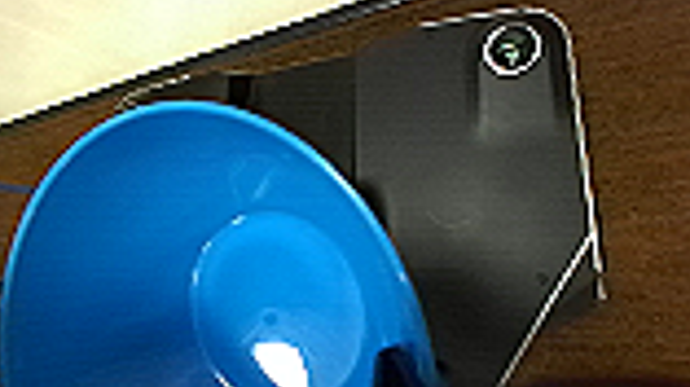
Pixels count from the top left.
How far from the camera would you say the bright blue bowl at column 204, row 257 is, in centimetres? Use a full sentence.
In camera coordinates, the bright blue bowl at column 204, row 257 has a depth of 19.8 centimetres.
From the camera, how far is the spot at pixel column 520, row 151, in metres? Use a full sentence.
From the lens, the spot at pixel column 520, row 151 is about 0.395 metres away.
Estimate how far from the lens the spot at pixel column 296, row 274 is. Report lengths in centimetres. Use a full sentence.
Relative to the camera, the spot at pixel column 296, row 274 sits at a depth of 17.6 centimetres.
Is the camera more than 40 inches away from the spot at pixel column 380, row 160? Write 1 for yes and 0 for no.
0
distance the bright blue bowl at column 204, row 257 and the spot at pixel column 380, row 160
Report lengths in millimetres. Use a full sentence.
The 3D distance between the bright blue bowl at column 204, row 257 and the spot at pixel column 380, row 160 comes to 285 millimetres.
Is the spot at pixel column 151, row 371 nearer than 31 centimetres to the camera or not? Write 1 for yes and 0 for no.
1
